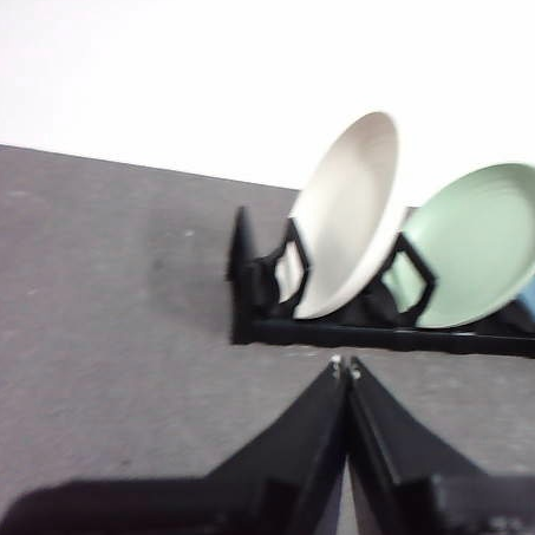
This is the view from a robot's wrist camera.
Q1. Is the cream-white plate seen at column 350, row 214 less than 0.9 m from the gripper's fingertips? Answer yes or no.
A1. yes

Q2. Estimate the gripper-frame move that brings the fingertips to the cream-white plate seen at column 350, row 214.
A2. 0.004 m right, 0.058 m down and 0.374 m forward

